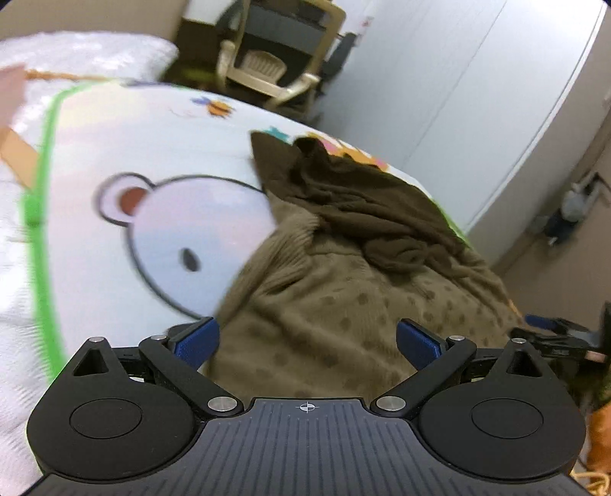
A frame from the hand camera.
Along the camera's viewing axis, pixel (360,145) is 1.24 metres out.
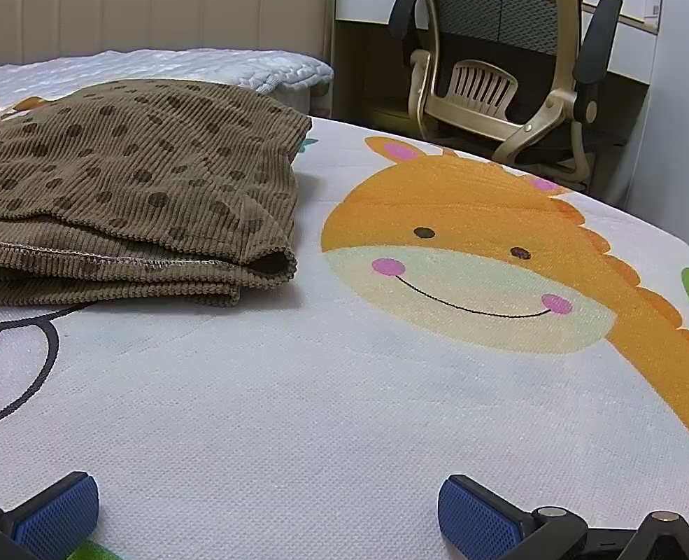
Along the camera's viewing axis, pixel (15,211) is 0.23 metres out.
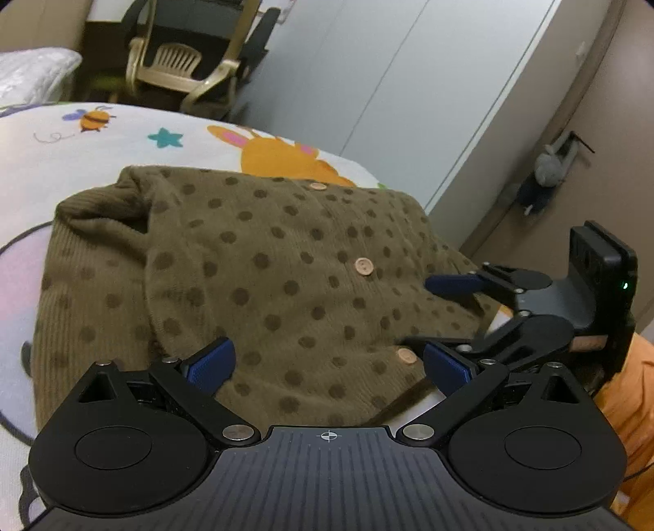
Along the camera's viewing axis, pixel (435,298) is 0.29 metres out.
